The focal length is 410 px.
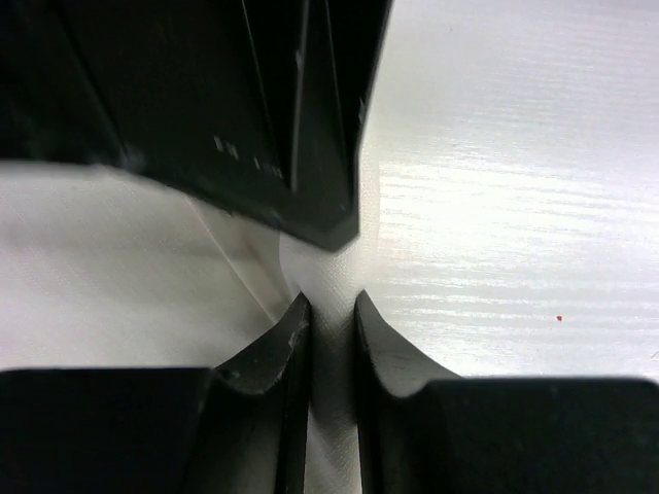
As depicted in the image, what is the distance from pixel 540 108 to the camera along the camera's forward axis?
15.6 centimetres

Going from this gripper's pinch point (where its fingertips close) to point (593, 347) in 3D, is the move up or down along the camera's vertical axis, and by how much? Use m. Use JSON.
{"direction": "down", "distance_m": 0.019}

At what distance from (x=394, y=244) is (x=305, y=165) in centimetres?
7.4

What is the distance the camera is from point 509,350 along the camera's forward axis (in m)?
0.15

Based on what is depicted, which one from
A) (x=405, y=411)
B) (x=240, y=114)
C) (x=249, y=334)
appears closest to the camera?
(x=405, y=411)

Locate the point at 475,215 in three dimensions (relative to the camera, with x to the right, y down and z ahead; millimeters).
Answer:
(54, -13, 156)

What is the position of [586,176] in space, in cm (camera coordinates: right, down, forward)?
(9.8, -2.8, 15.6)

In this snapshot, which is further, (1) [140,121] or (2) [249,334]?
(2) [249,334]

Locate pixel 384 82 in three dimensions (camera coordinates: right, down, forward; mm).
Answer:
(19, -65, 157)

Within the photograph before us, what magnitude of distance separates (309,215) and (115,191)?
0.10 metres

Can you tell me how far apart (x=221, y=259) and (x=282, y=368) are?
84 mm

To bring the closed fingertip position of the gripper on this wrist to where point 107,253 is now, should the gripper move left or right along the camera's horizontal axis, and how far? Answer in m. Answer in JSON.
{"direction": "left", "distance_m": 0.086}

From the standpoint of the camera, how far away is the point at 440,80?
0.515 feet

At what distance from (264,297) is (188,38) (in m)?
0.11

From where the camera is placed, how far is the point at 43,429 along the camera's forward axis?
0.03m

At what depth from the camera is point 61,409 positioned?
33mm

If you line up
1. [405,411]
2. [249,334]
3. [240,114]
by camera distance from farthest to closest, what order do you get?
[249,334] → [240,114] → [405,411]

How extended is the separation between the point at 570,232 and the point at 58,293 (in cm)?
20.0

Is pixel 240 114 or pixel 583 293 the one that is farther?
pixel 583 293

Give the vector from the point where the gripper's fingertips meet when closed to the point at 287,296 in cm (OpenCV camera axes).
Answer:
(-1.6, 0.0, 0.5)

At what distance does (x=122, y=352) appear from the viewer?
154mm

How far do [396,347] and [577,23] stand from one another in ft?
0.50

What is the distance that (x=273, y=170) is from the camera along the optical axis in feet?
0.27

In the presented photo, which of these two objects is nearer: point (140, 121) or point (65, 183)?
point (140, 121)

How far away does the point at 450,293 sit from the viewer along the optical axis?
0.15m

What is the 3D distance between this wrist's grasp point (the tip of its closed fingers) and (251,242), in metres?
0.04

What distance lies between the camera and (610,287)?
155 mm
